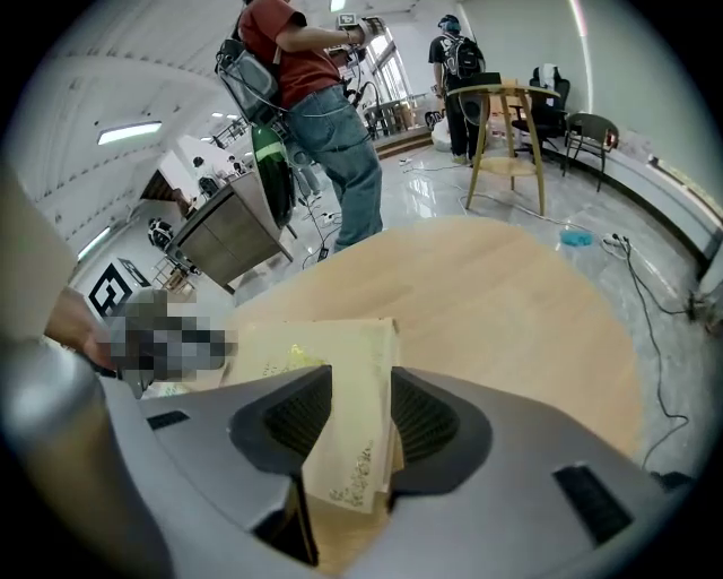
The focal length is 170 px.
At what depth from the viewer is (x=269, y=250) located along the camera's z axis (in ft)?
3.996

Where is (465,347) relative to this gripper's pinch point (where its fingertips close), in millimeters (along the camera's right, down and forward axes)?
(109, 8, 47)

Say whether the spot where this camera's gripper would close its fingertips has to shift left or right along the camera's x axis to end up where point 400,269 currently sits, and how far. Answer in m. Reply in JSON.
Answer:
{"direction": "right", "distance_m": 0.060}

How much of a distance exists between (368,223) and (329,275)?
529mm

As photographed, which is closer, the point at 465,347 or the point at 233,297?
the point at 465,347

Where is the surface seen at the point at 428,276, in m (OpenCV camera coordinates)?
(0.088, -0.015, 0.227)

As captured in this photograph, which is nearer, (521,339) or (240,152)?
(521,339)

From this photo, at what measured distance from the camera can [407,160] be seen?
2121 mm

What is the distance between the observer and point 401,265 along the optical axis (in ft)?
0.847

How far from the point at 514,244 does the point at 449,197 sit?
123.4 centimetres

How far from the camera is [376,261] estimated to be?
28.2 centimetres

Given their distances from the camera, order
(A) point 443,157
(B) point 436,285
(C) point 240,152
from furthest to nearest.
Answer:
(C) point 240,152 > (A) point 443,157 > (B) point 436,285

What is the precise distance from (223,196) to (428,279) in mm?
1331

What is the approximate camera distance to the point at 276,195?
0.531 meters

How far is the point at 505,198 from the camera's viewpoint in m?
0.940

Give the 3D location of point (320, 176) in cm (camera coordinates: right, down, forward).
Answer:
(-68.3, -167.8, 228.5)

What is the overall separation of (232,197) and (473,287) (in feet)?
4.443

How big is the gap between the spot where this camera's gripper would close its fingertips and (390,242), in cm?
24.2

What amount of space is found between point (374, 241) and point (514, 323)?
0.257m

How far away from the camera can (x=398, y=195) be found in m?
1.462

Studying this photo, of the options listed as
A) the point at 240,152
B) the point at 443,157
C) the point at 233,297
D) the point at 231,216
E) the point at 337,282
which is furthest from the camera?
the point at 240,152

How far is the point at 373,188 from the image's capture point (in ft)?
2.145

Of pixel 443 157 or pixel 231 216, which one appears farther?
pixel 443 157

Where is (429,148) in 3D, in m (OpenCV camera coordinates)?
(1.095, -2.352, 2.320)

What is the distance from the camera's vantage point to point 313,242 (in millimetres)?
1425

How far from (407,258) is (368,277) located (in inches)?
2.67
